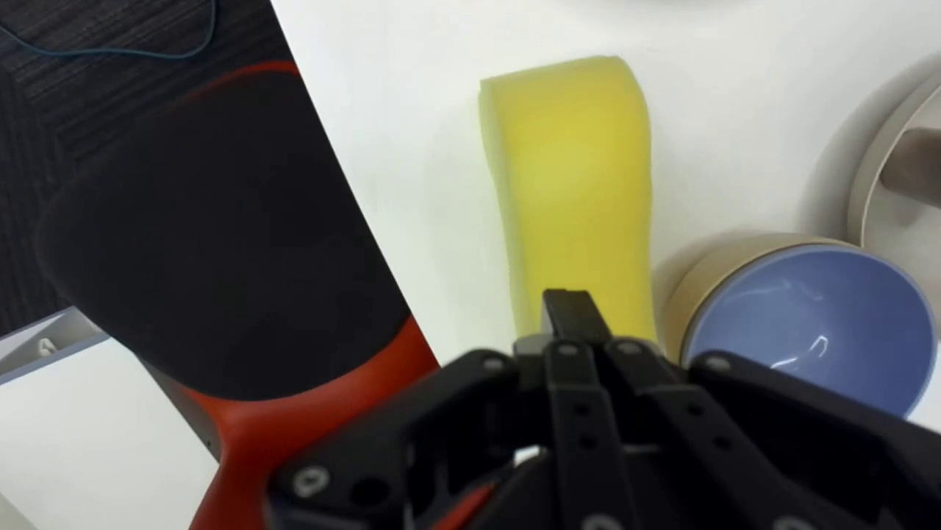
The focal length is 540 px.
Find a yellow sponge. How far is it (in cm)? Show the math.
Pixel: (563, 111)
Endpoints: (501, 213), (650, 195)
Size in pixels = √((650 − 501)² + (213 − 195)²) = 150 px
Real size ≈ 7.4 cm
Depth = focal length × real size ÷ size in pixels = 540 × 7.4 ÷ 150 = 26.6 cm
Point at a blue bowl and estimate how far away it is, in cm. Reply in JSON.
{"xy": [818, 311], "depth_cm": 38.0}
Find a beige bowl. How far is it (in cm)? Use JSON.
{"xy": [723, 262], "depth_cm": 34.9}
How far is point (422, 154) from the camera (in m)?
0.364
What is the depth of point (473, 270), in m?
0.398
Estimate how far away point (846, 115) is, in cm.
37.1
